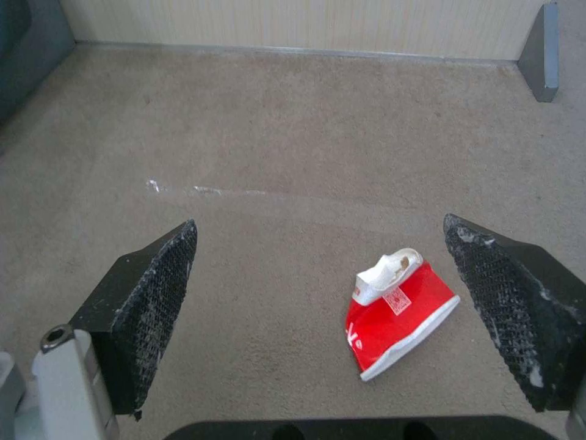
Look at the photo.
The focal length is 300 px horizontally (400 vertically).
[INFO] the crumpled red-and-white wrapper span: 0.146m
[INFO] depth to the crumpled red-and-white wrapper: 0.389m
